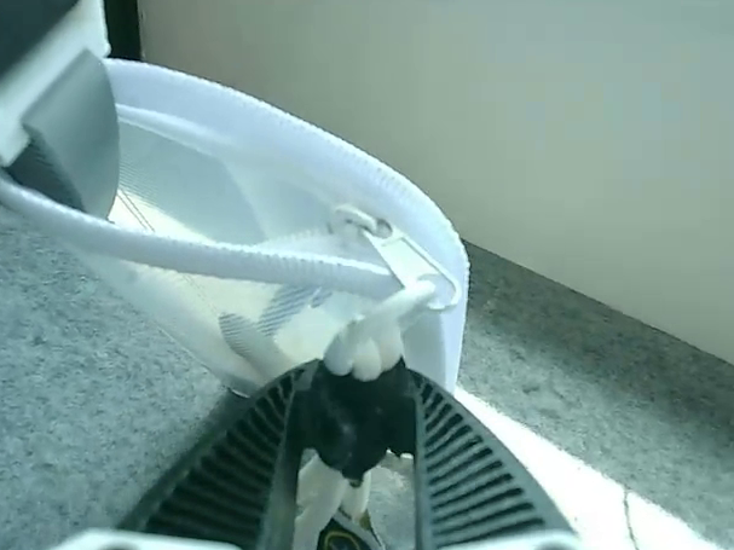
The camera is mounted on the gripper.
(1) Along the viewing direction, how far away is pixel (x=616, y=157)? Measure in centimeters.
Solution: 38.6 centimeters
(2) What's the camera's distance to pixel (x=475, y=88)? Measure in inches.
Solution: 16.9 inches
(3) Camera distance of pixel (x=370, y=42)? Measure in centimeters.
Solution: 47.0 centimeters
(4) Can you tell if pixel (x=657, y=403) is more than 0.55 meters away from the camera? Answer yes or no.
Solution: No
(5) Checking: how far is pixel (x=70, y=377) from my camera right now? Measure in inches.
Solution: 11.7 inches
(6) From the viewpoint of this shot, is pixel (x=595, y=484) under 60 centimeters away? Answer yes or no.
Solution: Yes
